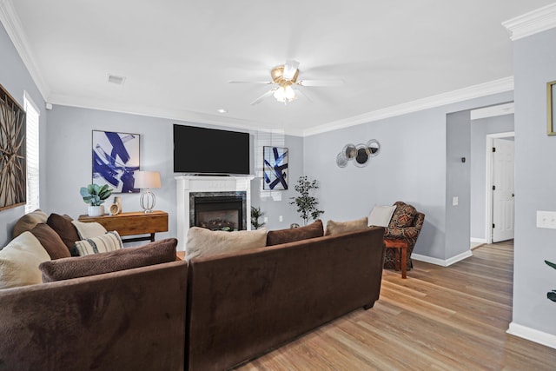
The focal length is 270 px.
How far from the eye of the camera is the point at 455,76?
3.14m

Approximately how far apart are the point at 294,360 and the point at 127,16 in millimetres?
2746

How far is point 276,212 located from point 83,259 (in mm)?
4686

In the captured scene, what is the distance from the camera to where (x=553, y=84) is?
1.95 meters

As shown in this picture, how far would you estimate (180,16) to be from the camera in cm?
201

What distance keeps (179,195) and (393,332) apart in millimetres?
3760

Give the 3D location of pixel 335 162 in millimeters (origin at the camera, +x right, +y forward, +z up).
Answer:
(1191, 5570, 466)

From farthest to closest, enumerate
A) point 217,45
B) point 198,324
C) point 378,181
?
point 378,181 > point 217,45 > point 198,324

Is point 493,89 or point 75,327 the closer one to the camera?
point 75,327

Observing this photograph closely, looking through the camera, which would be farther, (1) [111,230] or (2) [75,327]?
(1) [111,230]

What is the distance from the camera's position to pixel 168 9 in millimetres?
1929

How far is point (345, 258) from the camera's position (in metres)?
2.32

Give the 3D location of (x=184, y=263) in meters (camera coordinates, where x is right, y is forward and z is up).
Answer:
(-0.51, 1.48, -0.43)

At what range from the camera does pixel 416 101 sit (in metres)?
4.07

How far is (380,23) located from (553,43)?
4.06ft

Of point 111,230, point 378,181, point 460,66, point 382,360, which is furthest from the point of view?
point 378,181

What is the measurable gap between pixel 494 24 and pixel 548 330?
2.35 m

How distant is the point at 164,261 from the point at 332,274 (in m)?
1.33

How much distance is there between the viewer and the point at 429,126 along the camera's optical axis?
13.3 feet

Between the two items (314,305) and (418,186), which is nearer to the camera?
(314,305)

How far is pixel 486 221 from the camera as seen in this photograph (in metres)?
5.21

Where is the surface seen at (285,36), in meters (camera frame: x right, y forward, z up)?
(0.06, 2.27, 1.25)

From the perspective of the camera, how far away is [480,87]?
135 inches
